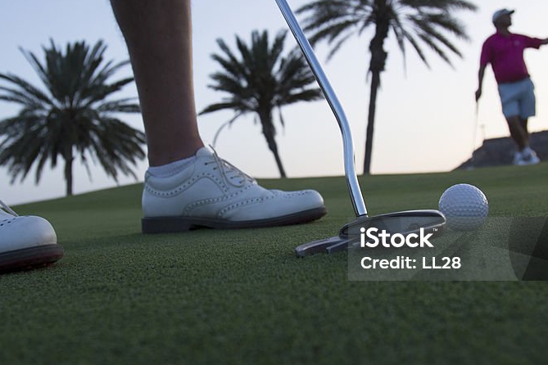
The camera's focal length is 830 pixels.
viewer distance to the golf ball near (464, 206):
83.0 centimetres
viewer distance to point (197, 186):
108.1 centimetres
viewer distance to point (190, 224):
110.6 centimetres
